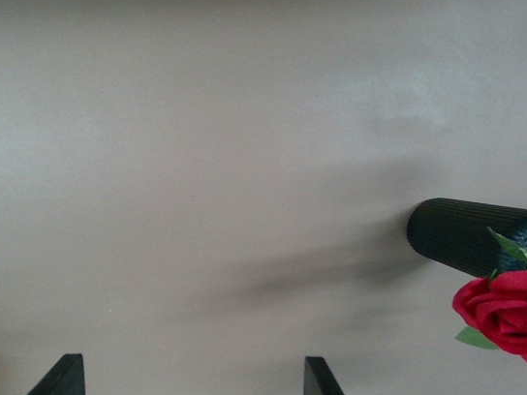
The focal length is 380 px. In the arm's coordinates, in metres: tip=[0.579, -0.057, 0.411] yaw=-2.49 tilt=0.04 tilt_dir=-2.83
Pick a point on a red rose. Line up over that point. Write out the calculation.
Red rose: pixel (494, 306)
Spot straight below the gripper: (201, 231)
Error right in the image ≈ 0.198 m
Error up in the image ≈ -0.006 m
Image right, in the arm's axes = (cos(yaw), sin(yaw)) = (cos(-2.49), sin(-2.49)) = (-0.795, -0.606)
Image up, in the arm's axes = (-sin(yaw), cos(yaw)) = (0.606, -0.795)
Move = error right × image right + error up × image up = 0.198 × (-0.795, -0.606) + (-0.006) × (0.606, -0.795) = (-0.161, -0.115) m
Goal = tip + move = (0.579, -0.057) + (-0.161, -0.115) = (0.418, -0.172) m
Distance to move = √((-0.161)² + (-0.115)²) = 0.198 m
Lined up already (within 0.02 m)? 0.198 ≥ 0.02, so no
